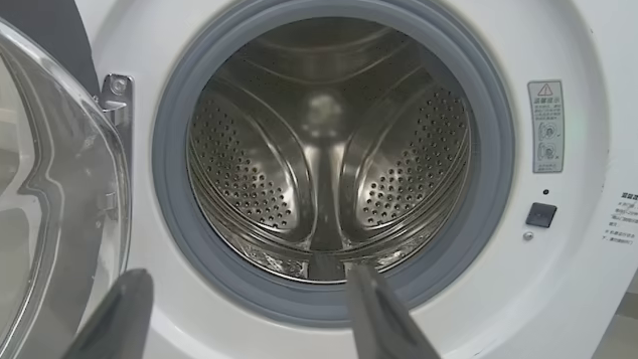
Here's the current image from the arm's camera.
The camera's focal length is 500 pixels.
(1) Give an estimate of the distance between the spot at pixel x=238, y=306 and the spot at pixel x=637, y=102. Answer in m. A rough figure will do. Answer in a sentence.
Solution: The direct distance between the spot at pixel x=238, y=306 and the spot at pixel x=637, y=102 works out to 0.39 m.
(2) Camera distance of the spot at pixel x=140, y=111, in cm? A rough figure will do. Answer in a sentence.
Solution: Seen from the camera, the spot at pixel x=140, y=111 lies at a depth of 44 cm.
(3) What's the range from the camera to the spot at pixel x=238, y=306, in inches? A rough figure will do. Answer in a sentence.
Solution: Along the camera's viewing axis, the spot at pixel x=238, y=306 is 20 in out.
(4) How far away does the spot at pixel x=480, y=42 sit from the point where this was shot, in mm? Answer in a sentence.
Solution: The distance between the lens and the spot at pixel x=480, y=42 is 424 mm.
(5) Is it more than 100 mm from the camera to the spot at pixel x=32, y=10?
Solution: Yes
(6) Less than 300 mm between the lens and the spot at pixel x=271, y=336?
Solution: No
